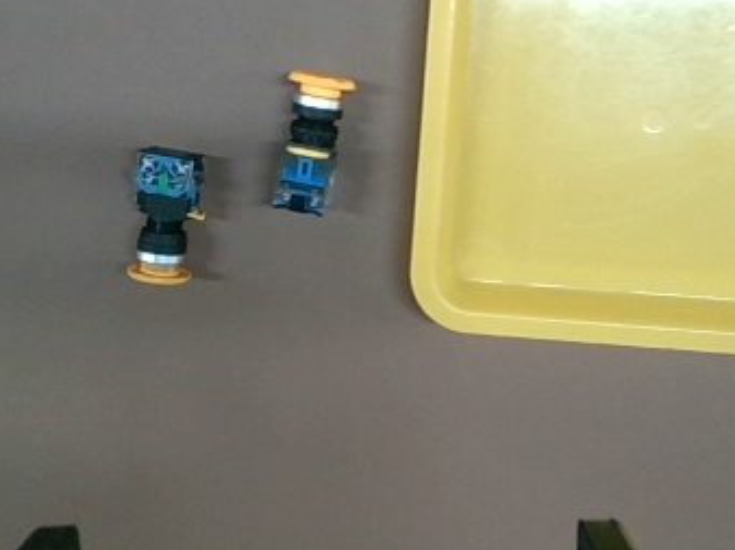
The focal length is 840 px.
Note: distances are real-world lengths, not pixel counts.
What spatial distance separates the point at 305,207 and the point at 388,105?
79 millimetres

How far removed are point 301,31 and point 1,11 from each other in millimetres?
182

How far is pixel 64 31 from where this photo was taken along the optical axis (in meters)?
0.500

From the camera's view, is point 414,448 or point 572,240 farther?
point 414,448

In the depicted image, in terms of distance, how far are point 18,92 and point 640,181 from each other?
381 mm

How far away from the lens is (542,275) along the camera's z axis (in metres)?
0.519

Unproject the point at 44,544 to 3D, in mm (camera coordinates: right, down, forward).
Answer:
(-53, 44, 142)

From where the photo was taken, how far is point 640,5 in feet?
1.542

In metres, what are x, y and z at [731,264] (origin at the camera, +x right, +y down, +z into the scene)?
(0.222, -0.007, 0.508)

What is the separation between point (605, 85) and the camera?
1.588ft

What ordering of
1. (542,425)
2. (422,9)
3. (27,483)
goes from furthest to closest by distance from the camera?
(27,483), (542,425), (422,9)

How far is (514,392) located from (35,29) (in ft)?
1.214

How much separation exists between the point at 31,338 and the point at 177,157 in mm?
167

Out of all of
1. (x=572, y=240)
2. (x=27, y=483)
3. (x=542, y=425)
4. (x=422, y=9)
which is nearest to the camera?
(x=422, y=9)

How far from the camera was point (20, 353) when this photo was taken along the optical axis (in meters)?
0.559

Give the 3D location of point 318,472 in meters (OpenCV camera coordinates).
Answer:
(-0.032, 0.131, 0.566)

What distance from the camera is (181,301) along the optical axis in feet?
1.775

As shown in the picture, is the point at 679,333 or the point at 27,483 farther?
the point at 27,483

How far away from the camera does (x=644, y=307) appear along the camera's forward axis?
1.672ft

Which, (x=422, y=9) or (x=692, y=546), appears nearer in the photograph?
(x=422, y=9)

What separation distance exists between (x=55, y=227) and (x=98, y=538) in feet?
0.720

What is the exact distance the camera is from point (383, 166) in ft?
1.664

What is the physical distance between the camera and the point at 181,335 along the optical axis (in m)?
0.548
